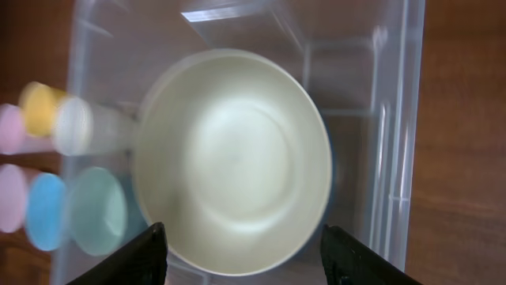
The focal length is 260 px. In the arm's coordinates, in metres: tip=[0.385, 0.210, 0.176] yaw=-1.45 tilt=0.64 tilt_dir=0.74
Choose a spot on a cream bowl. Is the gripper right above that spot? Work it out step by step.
Cream bowl: pixel (233, 161)
Spot straight below the gripper: (323, 188)
Offset right in the image ≈ -0.093 m
Offset up in the image ≈ 0.026 m
Image right, in the arm's axes = (cos(yaw), sin(yaw)) = (cos(-1.45), sin(-1.45)) = (0.121, -0.993)
Image up, in the arm's axes = (-sin(yaw), cos(yaw)) = (0.993, 0.121)
Move = offset right × image right + offset up × image up = -0.093 × (0.121, -0.993) + 0.026 × (0.993, 0.121) = (0.015, 0.095) m
Goal = tip + move = (0.385, 0.210) + (0.015, 0.095) = (0.400, 0.305) m
Length of the move = √(0.015² + 0.095²) = 0.096 m
Lined up (within 0.02 m)? 0.096 ≥ 0.02, so no
